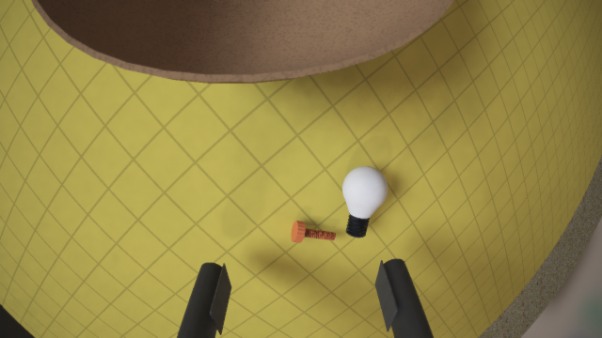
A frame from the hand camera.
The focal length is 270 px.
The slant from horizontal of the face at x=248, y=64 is 62°.
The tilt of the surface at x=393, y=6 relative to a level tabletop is 64°.
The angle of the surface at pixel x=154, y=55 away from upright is 23°.
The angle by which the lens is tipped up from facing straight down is 19°.
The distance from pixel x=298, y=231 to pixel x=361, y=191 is 39 mm.
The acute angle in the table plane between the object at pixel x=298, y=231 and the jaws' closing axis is 16°.
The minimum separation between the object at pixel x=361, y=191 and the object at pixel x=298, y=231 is 6 mm.
